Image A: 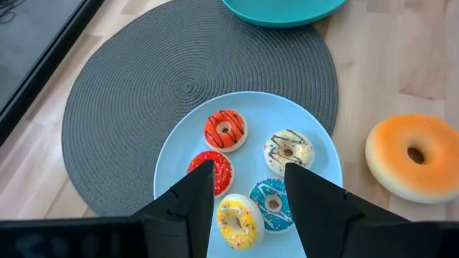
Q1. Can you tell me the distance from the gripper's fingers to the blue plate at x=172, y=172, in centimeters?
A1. It measures 16.5 centimetres.

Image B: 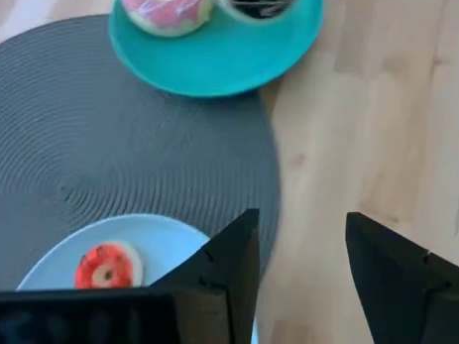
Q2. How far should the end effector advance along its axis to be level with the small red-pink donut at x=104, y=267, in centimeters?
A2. Roughly 9.9 centimetres ahead of the tips.

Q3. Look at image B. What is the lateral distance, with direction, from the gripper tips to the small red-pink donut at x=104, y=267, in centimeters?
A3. Close to 13.9 centimetres left.

